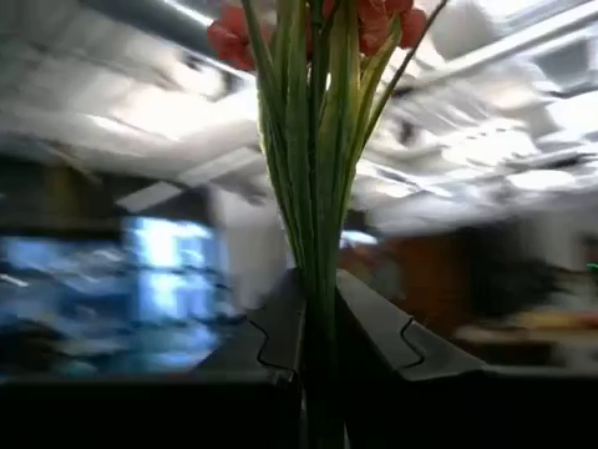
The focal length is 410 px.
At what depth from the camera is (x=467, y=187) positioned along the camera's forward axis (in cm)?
487.6

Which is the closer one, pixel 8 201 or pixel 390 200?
pixel 8 201

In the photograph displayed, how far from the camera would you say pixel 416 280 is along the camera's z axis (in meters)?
5.02

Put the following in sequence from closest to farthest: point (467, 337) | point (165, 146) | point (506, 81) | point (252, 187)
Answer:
point (467, 337), point (506, 81), point (165, 146), point (252, 187)

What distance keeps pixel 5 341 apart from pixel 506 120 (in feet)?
17.20

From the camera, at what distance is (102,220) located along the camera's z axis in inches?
168.93

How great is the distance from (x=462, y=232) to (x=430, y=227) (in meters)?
0.38

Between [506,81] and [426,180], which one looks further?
[426,180]

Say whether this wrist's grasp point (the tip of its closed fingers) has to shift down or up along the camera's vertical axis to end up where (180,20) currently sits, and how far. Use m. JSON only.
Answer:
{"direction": "up", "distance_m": 1.268}

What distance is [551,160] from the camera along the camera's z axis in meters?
4.29

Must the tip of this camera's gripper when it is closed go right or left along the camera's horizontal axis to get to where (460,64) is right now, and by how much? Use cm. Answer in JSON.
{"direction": "right", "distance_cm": 126.0}

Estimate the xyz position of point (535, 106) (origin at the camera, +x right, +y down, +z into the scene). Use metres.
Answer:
(2.275, -1.137, 3.939)

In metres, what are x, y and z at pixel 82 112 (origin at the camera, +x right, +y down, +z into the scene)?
(-1.878, -0.969, 3.407)

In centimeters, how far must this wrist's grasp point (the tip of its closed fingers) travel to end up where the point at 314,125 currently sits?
4.4

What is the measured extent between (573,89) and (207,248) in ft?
13.14

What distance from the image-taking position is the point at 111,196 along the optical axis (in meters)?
4.42

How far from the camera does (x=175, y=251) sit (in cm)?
460.3

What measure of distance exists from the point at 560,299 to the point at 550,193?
1.87 metres

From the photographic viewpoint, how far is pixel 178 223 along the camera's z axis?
4694 mm

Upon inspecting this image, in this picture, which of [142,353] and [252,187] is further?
[252,187]

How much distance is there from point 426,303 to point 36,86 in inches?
179.82

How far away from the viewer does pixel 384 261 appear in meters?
5.34

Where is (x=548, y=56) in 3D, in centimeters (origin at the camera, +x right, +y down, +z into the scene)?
(199.8, -134.2, 326.1)

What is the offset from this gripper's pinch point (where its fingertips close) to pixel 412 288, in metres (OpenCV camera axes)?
(1.386, 0.767, 4.902)

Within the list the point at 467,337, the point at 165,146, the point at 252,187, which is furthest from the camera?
the point at 252,187

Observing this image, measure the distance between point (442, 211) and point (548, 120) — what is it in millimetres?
1489

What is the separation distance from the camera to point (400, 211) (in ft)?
17.50
